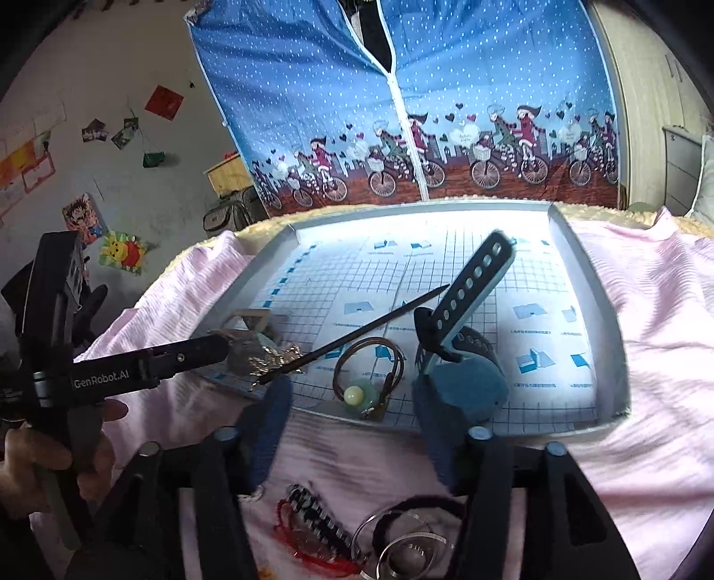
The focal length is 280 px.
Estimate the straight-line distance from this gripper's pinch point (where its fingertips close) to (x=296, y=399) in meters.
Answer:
0.080

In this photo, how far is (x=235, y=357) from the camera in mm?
221

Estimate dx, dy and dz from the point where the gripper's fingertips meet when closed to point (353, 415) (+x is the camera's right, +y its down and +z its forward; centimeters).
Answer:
(-0.1, 2.4, 2.2)

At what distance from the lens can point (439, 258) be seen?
0.858 ft

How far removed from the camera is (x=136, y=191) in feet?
4.740

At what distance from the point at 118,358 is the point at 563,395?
0.248m

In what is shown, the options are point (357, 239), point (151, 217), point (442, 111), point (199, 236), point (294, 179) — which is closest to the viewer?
point (357, 239)

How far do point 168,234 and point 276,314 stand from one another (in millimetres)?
2113

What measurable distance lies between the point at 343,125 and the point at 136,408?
962 mm

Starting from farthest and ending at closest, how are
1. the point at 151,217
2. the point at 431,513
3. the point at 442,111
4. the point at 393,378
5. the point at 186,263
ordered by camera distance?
1. the point at 151,217
2. the point at 442,111
3. the point at 186,263
4. the point at 393,378
5. the point at 431,513

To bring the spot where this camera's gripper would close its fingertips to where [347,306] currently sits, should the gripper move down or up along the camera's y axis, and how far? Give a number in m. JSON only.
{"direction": "up", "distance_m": 0.041}

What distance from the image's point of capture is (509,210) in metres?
0.252

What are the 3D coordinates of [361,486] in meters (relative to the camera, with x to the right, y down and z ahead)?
(0.005, 0.098, 0.131)

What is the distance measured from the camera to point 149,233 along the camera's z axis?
5.258 feet

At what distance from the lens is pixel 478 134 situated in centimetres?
64.2

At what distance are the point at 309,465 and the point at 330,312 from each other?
0.137 meters

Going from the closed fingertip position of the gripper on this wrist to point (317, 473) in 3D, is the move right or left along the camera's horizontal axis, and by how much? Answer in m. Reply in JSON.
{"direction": "left", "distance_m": 0.022}

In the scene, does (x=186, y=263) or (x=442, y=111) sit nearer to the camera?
(x=186, y=263)

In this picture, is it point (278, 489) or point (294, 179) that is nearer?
point (278, 489)

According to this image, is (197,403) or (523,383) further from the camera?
(197,403)

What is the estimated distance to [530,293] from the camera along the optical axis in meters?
0.191

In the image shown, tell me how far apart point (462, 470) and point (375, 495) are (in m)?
0.089

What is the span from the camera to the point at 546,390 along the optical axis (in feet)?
0.438

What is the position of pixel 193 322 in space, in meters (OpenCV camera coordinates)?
(-0.198, 0.014, 0.300)

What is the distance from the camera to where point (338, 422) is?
0.165 metres

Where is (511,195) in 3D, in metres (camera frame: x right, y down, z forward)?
(0.521, -0.381, 0.733)

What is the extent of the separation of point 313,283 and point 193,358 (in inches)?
6.52
